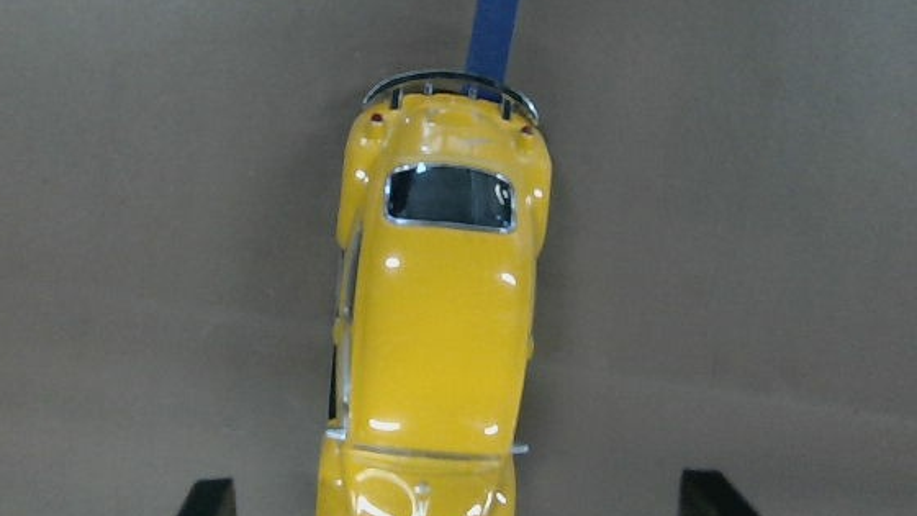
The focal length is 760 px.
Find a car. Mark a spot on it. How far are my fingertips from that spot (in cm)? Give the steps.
Where the fingertips would meet: at (452, 495), depth ≈ 16.0 cm
Car: at (446, 171), depth ≈ 16.1 cm
Forward = object depth - fingertip depth = 16.1 - 16.0 = 0.1 cm
Right of the fingertips ≈ -0.1 cm
Down from the fingertips ≈ -6.8 cm
Straight-line distance = √(forward² + right² + down²) = √(0.1² + (-0.1)² + (-6.8)²) = 6.8 cm
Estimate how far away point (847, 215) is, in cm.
19.3
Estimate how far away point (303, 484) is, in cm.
20.0
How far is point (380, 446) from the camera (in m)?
0.163
